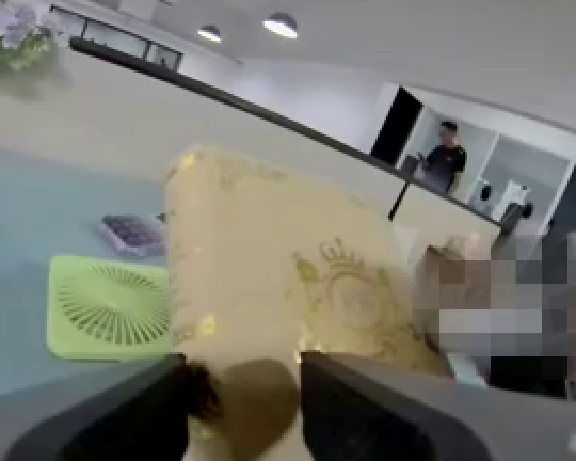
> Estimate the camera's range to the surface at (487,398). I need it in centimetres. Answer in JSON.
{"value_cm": 6.2}
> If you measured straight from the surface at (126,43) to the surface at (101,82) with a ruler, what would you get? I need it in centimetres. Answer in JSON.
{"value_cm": 665.2}
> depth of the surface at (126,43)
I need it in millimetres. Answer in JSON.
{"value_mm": 5396}
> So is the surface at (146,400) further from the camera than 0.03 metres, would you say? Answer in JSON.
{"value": true}
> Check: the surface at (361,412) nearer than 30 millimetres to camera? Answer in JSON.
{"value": false}
